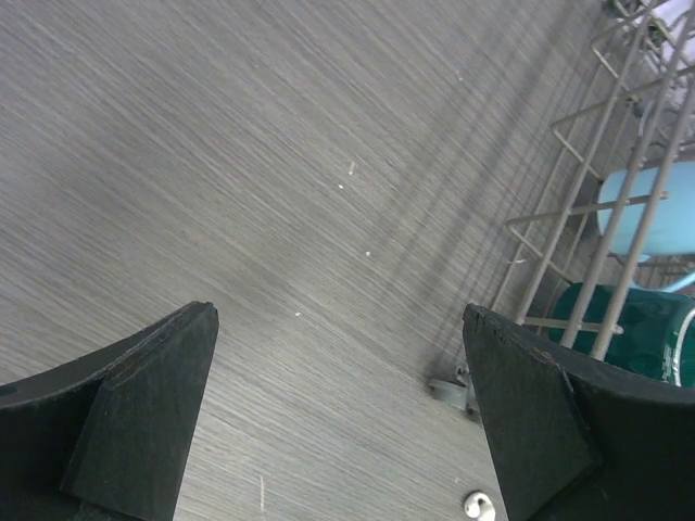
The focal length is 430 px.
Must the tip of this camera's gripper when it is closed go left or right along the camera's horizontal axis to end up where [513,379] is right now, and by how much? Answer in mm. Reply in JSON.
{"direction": "right", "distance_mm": 45}

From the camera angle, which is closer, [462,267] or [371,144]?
[371,144]

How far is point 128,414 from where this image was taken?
0.09 metres

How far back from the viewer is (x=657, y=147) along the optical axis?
0.42 m

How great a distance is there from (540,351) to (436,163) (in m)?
0.29

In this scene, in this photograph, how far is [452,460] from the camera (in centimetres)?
35.6

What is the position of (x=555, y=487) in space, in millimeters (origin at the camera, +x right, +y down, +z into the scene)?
(42, 46, 86)

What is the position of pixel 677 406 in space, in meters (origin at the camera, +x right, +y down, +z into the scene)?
(0.044, 0.019, 0.057)

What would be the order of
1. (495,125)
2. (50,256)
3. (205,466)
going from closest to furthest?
(50,256) → (205,466) → (495,125)

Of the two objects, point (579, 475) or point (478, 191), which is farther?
point (478, 191)

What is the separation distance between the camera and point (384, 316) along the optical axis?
0.34 metres

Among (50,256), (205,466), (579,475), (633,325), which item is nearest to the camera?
(579,475)

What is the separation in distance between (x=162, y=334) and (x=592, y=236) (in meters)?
0.45

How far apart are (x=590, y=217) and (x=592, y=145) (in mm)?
79

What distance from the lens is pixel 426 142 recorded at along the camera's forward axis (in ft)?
1.18

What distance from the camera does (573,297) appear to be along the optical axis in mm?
347

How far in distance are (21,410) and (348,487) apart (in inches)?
11.67

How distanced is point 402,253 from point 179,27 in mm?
224

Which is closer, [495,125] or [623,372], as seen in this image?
[623,372]

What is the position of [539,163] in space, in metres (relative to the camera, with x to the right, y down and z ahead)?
(0.187, -0.098, 0.416)

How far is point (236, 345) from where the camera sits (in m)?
0.29

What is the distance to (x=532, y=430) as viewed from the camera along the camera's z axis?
9.6cm

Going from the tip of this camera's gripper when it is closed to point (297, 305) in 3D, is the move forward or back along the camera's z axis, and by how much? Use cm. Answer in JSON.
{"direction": "forward", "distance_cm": 15.6}

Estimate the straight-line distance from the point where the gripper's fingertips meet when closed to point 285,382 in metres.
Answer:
0.17

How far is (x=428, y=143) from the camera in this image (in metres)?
0.36

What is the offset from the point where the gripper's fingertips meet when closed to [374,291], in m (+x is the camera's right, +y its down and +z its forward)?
(0.023, 0.004, 0.183)

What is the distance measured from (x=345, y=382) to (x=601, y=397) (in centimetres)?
26.0
